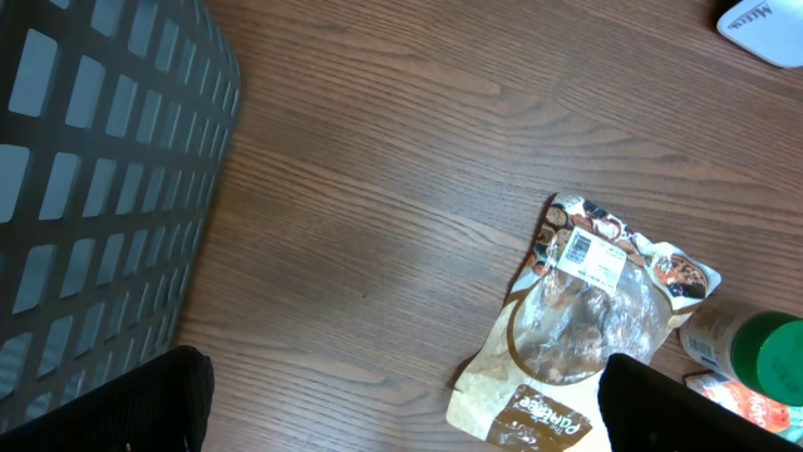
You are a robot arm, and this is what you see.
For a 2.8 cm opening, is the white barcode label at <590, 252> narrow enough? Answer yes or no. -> No.
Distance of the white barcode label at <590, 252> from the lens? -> 34.7 cm.
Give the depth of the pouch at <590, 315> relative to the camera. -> 34.4 cm.
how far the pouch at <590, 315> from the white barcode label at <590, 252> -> 5.3 cm.
